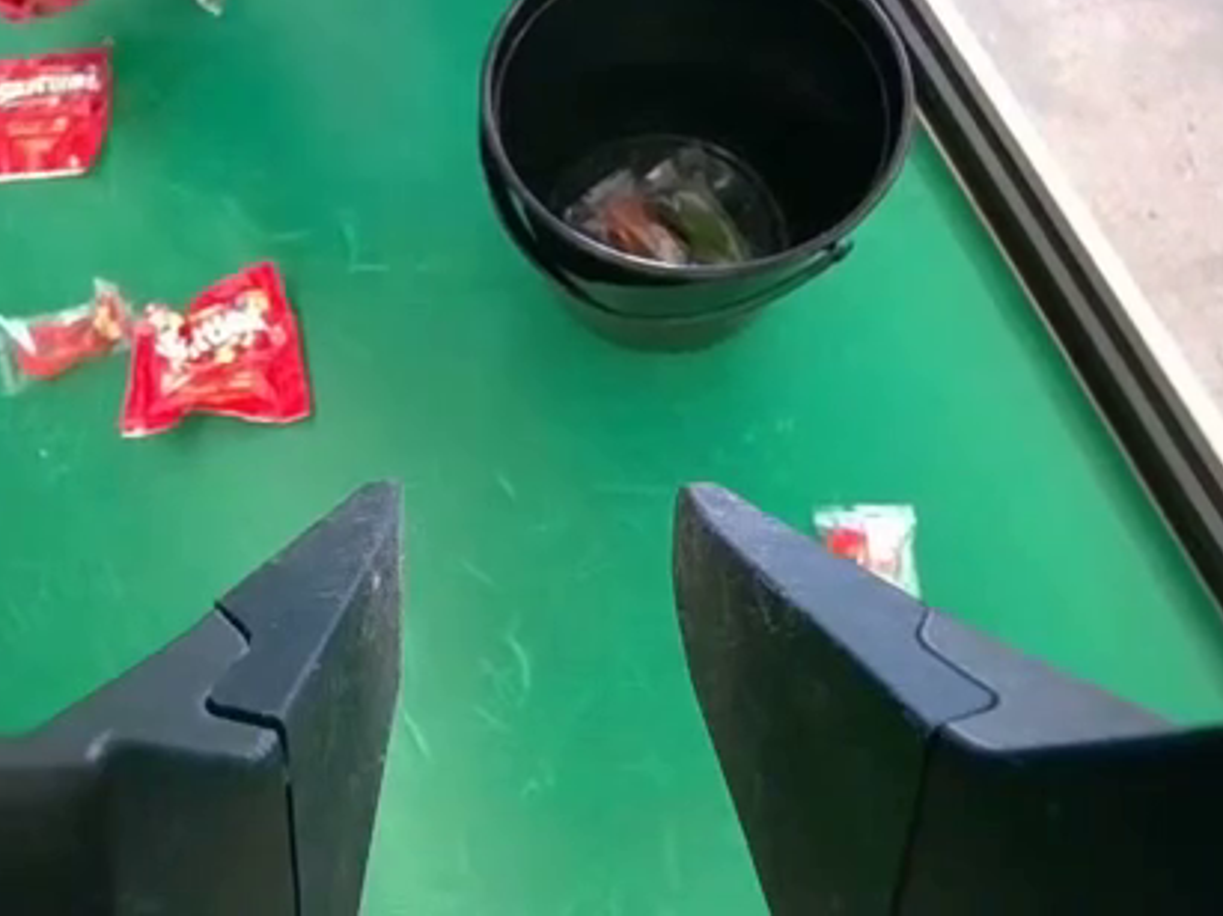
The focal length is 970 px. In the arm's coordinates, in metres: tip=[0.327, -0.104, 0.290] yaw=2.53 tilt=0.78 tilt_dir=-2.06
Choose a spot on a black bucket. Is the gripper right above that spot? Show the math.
Black bucket: pixel (691, 37)
Where the gripper would land: (590, 720)
Gap right in the picture ≈ 0.054 m
Gap up in the picture ≈ 0.261 m
Picture right, in the arm's axes = (cos(yaw), sin(yaw)) = (cos(2.53), sin(2.53)) = (-0.819, 0.574)
Picture up, in the arm's axes = (-sin(yaw), cos(yaw)) = (-0.574, -0.819)
Move = gap right × picture right + gap up × picture up = 0.054 × (-0.819, 0.574) + 0.261 × (-0.574, -0.819) = (-0.194, -0.183) m
Target = tip + move = (0.327, -0.104) + (-0.194, -0.183) = (0.133, -0.287) m
Length of the move = √((-0.194)² + (-0.183)²) = 0.267 m
Lined up (within 0.02 m)? 0.267 ≥ 0.02, so no
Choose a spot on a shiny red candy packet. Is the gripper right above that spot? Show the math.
Shiny red candy packet: pixel (215, 352)
Where the gripper would land: (590, 720)
Gap right in the picture ≈ -0.156 m
Gap up in the picture ≈ 0.152 m
Picture right, in the arm's axes = (cos(yaw), sin(yaw)) = (cos(2.53), sin(2.53)) = (-0.819, 0.574)
Picture up, in the arm's axes = (-sin(yaw), cos(yaw)) = (-0.574, -0.819)
Move = gap right × picture right + gap up × picture up = -0.156 × (-0.819, 0.574) + 0.152 × (-0.574, -0.819) = (0.041, -0.214) m
Target = tip + move = (0.327, -0.104) + (0.041, -0.214) = (0.368, -0.318) m
Length of the move = √(0.041² + (-0.214)²) = 0.218 m
Lined up (within 0.02 m)? 0.218 ≥ 0.02, so no
